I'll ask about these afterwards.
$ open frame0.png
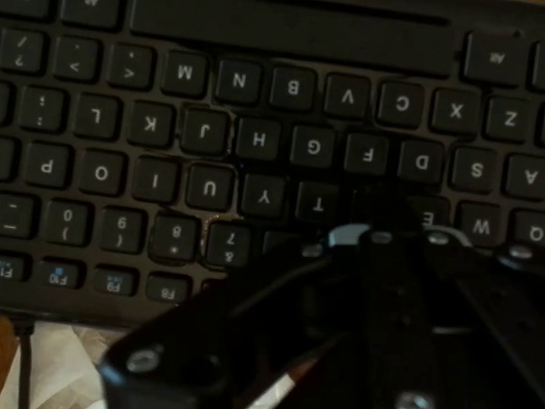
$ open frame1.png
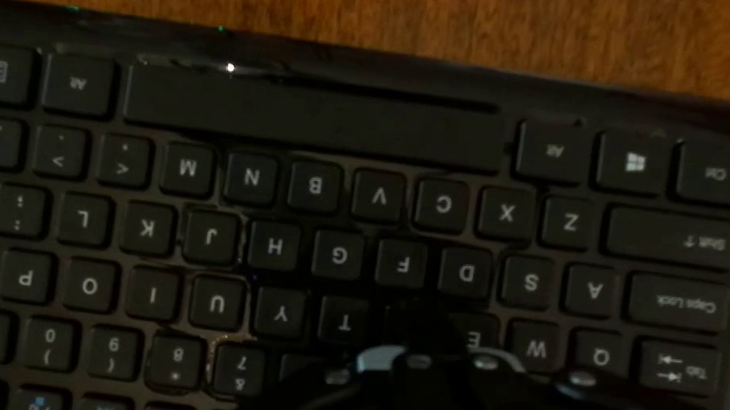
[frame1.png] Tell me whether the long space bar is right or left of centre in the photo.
left

